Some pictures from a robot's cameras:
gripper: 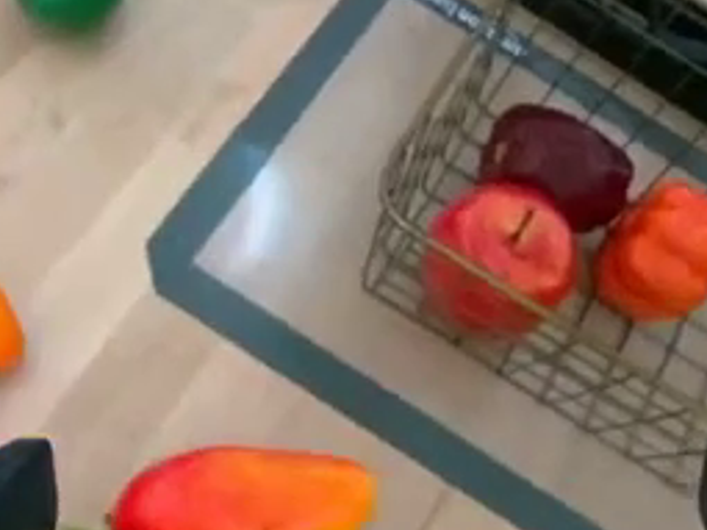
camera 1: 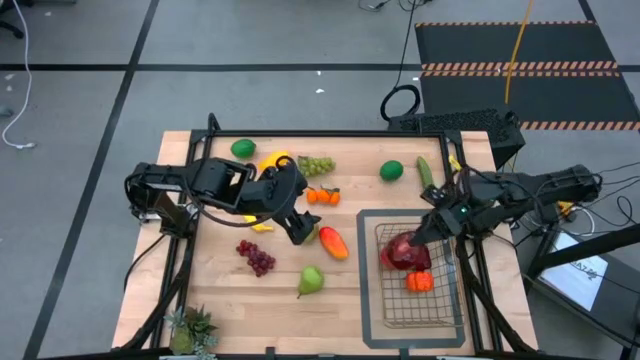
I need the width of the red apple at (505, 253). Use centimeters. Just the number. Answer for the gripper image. 8.1
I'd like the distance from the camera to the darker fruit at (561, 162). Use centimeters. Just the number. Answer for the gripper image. 48.8
